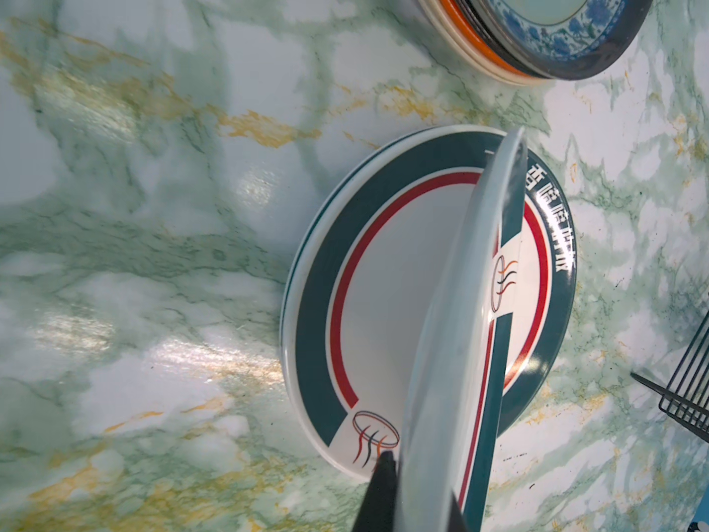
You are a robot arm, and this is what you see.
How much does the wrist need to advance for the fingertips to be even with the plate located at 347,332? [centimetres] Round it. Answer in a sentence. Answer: That'd be 6 cm.
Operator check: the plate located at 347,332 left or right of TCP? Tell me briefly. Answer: Should be left.
